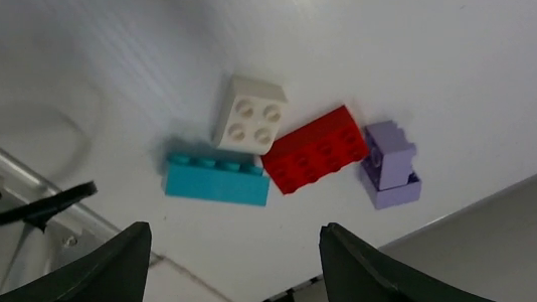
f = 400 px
Report the depth value at the red lego.
From the lens, the red lego is about 24.3 cm away.
Left of the end effector or right of it, where's the purple brick at 387,165?
Compared with the jaws, the purple brick at 387,165 is off to the right.
So is the red lego left of the fingers, or right of them?
Relative to my fingers, the red lego is on my right.
Along the direction of approach, how far does the purple brick at 387,165 lie ahead of the tips?
Along the gripper's pointing direction, the purple brick at 387,165 lies ahead of the fingertips by 8.3 cm.
